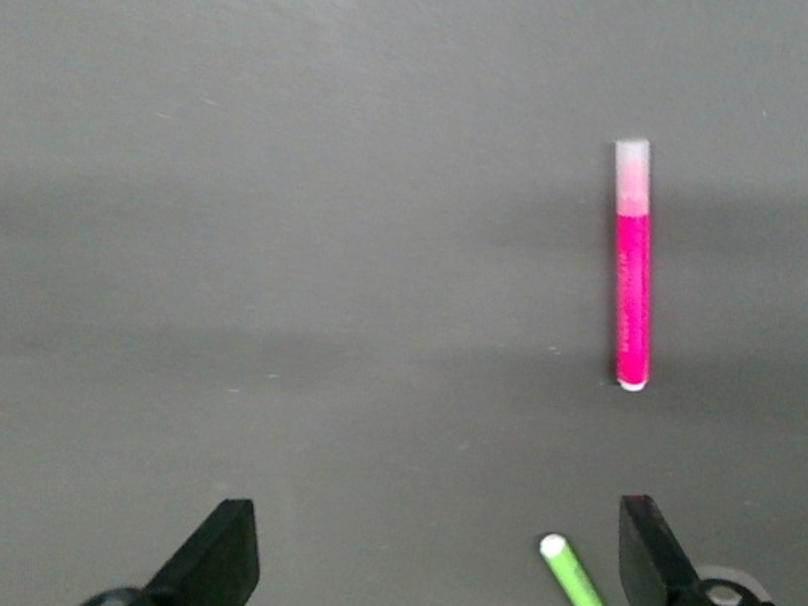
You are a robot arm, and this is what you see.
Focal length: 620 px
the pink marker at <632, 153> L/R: right
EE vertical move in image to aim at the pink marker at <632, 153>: up
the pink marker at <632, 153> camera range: 30.4 cm
